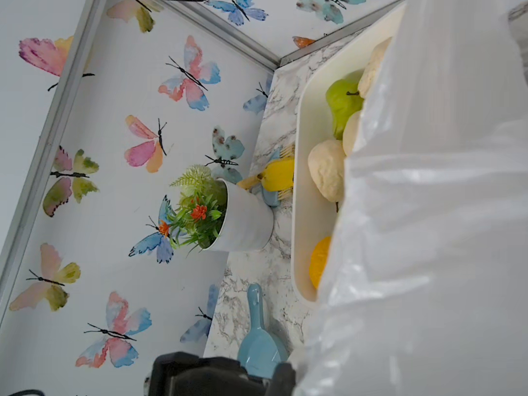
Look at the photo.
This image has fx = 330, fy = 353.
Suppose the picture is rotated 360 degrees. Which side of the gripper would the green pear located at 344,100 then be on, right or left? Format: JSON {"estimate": "right"}
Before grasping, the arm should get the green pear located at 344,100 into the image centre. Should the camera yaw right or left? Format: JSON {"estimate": "right"}
